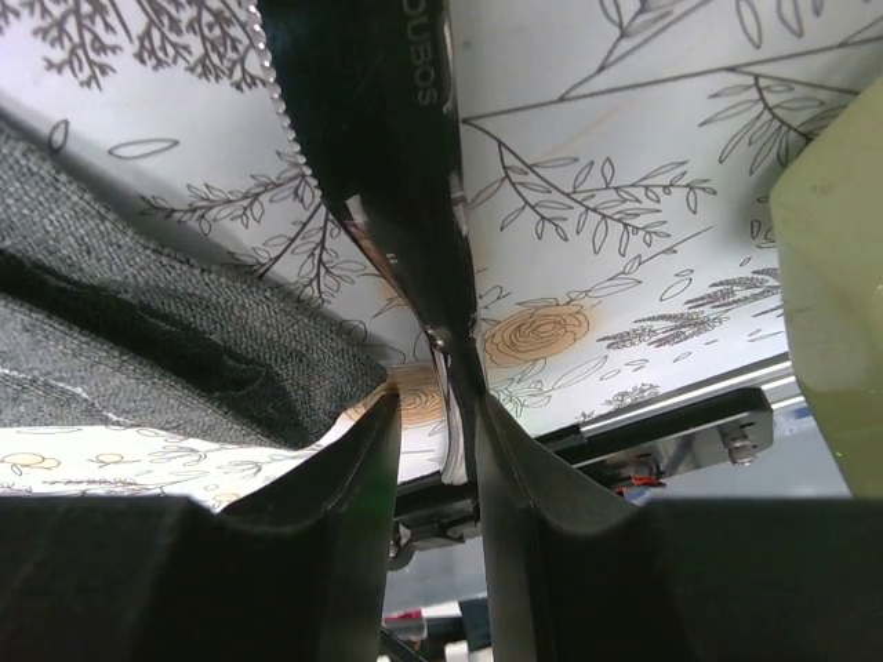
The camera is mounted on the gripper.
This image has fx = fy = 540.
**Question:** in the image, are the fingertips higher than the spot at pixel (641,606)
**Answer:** Yep.

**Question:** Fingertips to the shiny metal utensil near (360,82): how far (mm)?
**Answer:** The gap between the jaw tips and the shiny metal utensil near (360,82) is about 97 mm.

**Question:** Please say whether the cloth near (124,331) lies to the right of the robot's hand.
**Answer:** Nope.

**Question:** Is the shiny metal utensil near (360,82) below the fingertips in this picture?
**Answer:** Nope.

